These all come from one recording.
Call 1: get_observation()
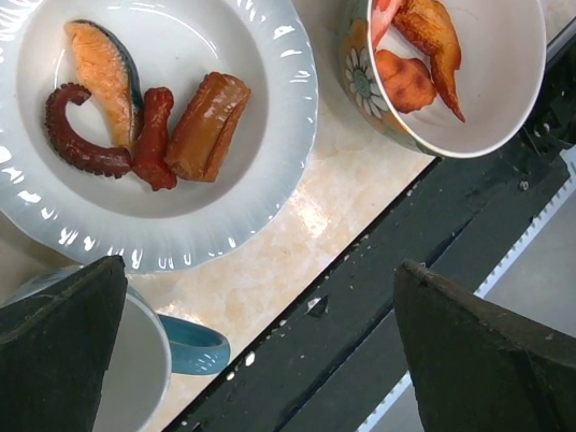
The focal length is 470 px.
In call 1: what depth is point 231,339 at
around 33.4 centimetres

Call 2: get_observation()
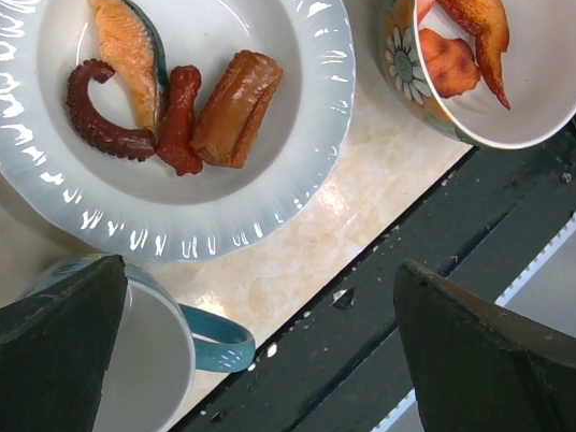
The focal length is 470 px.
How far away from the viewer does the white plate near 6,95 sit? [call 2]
around 21.5 centimetres

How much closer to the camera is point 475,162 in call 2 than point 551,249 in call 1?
8.6 centimetres

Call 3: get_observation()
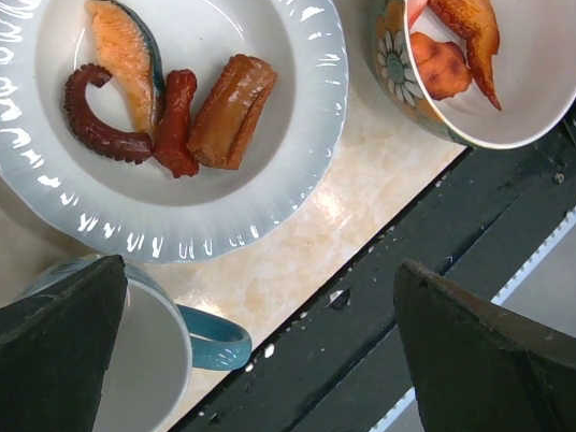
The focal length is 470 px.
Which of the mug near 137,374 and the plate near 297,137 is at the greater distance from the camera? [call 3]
the plate

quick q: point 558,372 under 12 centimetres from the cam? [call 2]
yes

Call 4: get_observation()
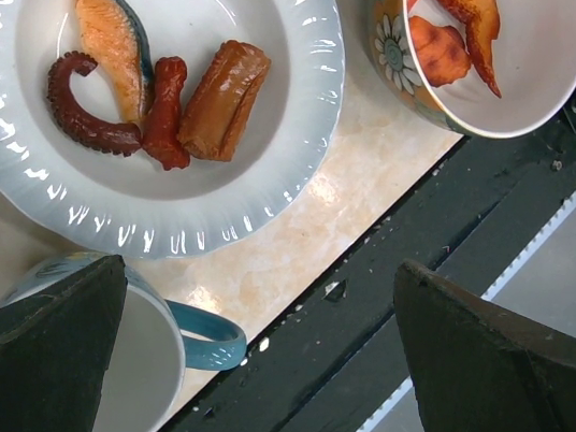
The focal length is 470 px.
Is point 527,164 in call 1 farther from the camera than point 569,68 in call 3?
yes

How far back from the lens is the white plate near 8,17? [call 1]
around 22.8 centimetres

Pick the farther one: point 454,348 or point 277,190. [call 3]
point 277,190

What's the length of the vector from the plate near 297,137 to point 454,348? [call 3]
around 19.7 centimetres

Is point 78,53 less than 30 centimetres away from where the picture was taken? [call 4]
yes

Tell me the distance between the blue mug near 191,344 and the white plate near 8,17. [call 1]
around 19.5 centimetres

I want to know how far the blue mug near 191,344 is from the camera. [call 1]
around 24.3 centimetres

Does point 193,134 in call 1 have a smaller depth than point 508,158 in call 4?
yes

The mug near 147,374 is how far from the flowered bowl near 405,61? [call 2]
around 21.7 centimetres

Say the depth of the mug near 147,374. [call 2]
around 20.4 centimetres

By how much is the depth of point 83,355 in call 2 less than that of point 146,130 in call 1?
16.1 centimetres

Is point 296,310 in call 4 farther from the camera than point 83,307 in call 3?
yes

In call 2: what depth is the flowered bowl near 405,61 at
around 27.1 centimetres

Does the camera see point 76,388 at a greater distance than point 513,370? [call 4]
yes

